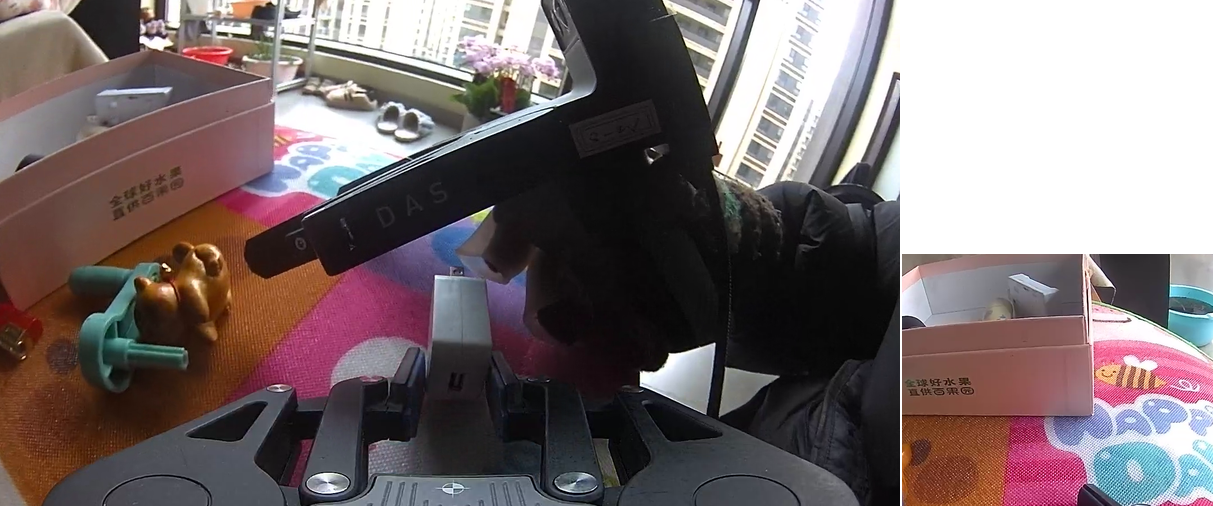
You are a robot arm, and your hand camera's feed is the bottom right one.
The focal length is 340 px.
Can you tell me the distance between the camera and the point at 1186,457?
18.4 cm

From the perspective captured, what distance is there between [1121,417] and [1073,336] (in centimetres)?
6.4

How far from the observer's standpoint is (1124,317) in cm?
34.9

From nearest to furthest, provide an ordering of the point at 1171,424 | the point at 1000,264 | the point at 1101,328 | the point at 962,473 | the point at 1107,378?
1. the point at 962,473
2. the point at 1171,424
3. the point at 1107,378
4. the point at 1101,328
5. the point at 1000,264

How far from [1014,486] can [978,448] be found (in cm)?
4.0

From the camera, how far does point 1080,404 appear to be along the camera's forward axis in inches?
8.27

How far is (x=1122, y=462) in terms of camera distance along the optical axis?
0.182m

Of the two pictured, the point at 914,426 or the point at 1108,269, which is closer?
the point at 914,426

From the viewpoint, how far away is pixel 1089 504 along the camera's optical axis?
12.5 centimetres

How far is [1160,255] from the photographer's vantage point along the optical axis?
1009 millimetres

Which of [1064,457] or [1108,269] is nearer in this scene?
[1064,457]

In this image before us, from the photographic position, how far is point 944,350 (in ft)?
0.646

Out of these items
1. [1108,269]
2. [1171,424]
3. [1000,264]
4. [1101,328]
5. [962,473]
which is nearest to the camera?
[962,473]

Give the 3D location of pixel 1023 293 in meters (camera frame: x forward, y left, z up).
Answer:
(0.304, 0.029, 0.081)

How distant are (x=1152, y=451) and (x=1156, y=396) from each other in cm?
5.2

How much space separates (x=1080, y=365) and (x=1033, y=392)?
0.113 feet

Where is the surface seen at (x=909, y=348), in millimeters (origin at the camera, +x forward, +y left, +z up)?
(198, 93, 22)

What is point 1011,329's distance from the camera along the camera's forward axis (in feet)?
0.615

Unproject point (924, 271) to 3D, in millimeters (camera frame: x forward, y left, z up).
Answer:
(363, 152, 132)

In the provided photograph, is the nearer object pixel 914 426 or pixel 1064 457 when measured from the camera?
pixel 1064 457

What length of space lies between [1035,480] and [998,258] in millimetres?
263

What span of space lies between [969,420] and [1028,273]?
7.91 inches

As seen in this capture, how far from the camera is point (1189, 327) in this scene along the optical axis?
126.3 centimetres
